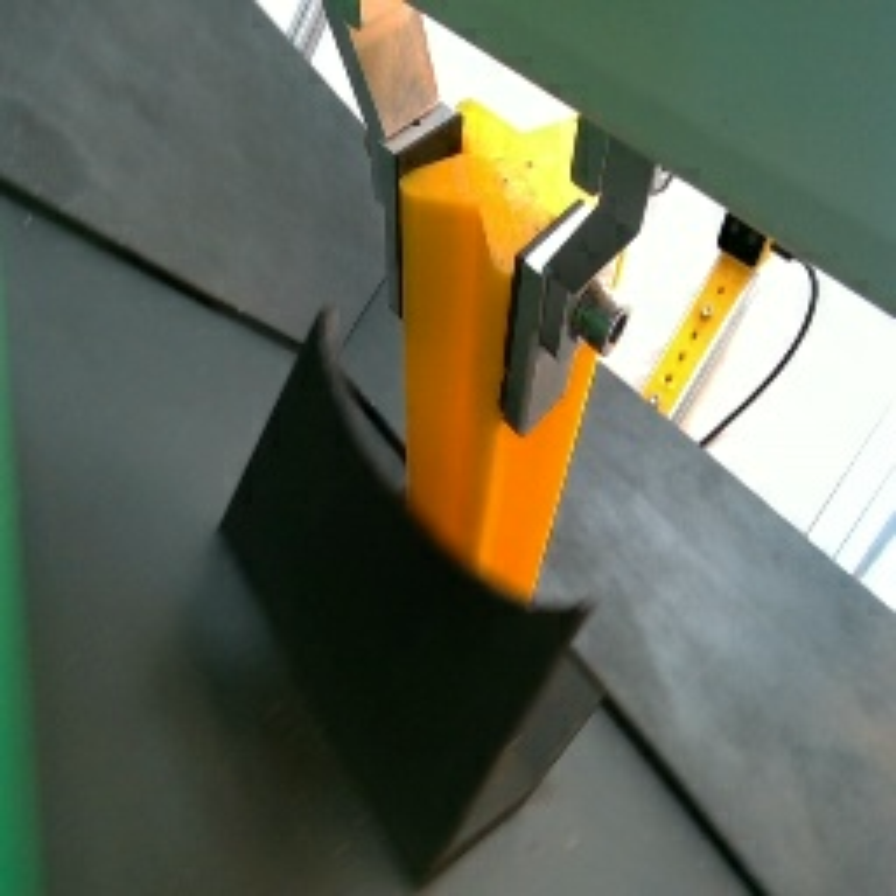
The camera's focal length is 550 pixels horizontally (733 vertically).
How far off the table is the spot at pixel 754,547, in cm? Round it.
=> 12
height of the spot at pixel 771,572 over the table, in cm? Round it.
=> 11
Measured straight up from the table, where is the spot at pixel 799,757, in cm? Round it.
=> 5
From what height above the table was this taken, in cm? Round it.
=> 10
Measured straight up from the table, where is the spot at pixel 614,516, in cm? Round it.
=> 7
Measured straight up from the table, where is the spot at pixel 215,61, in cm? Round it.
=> 11
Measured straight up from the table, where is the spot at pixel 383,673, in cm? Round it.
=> 2
